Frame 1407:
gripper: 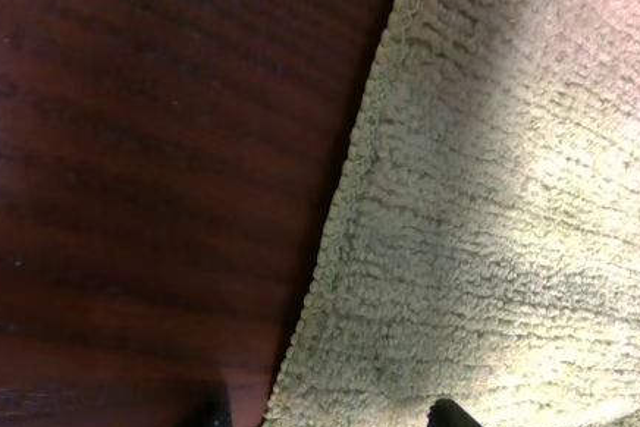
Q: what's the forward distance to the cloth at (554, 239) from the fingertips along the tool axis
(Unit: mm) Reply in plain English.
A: Approximately 40 millimetres.
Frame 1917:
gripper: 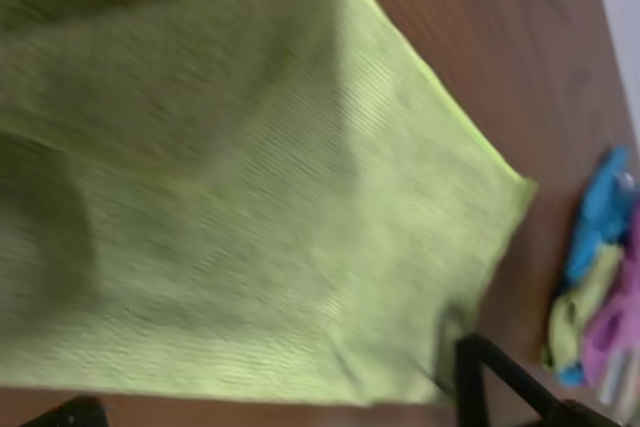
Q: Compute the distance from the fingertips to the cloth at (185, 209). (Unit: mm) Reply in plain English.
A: Estimated at 89 millimetres.
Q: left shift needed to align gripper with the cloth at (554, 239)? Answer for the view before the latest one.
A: no
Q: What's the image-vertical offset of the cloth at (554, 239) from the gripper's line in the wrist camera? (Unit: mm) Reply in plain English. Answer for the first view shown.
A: Jog 22 millimetres up.
